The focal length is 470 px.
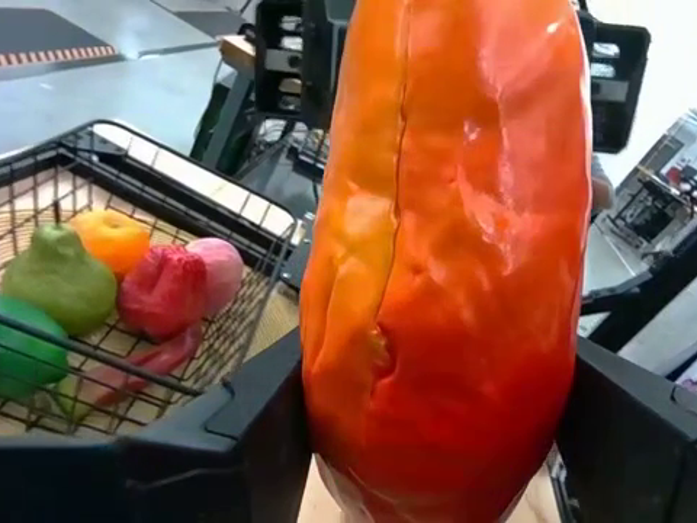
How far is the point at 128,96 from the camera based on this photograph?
2730mm

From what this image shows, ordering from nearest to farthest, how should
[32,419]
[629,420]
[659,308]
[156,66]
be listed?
1. [629,420]
2. [32,419]
3. [659,308]
4. [156,66]

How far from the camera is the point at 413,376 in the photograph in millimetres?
73

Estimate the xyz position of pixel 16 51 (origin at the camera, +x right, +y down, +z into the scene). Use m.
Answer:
(-1.669, -1.063, 2.554)

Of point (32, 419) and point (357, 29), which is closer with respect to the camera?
point (357, 29)

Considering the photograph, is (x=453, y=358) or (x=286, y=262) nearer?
(x=453, y=358)

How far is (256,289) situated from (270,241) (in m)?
0.092

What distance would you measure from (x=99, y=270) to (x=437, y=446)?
39.9 centimetres

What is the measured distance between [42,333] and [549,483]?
559mm

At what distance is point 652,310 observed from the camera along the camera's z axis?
560 mm

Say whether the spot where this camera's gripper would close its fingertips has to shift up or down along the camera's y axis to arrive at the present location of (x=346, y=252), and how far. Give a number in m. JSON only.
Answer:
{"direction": "up", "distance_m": 0.022}

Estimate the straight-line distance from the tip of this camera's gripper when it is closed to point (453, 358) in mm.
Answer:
36

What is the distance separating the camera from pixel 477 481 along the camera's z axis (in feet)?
0.256

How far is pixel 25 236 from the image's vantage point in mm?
491

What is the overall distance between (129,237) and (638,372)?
0.474 metres

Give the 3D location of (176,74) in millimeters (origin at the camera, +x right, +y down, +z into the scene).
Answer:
(-1148, -1258, 3297)

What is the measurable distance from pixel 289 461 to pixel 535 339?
0.149ft

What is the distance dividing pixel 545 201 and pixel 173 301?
40.2cm

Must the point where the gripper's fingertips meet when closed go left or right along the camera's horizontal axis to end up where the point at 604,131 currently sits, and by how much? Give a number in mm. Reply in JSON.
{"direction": "right", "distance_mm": 107}

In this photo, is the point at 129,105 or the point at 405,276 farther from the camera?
the point at 129,105

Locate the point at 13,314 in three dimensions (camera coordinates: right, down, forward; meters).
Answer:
(-0.224, 0.036, 0.339)

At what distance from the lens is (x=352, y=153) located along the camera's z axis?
7.9cm

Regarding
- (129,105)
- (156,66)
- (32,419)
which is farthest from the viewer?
(156,66)

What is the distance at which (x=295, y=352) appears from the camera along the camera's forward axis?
88 millimetres

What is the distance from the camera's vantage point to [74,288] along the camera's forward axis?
392 mm

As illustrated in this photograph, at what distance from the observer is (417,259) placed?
0.072 metres

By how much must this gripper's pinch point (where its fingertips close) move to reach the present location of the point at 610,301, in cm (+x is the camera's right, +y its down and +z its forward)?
(31.7, 3.2, 46.5)
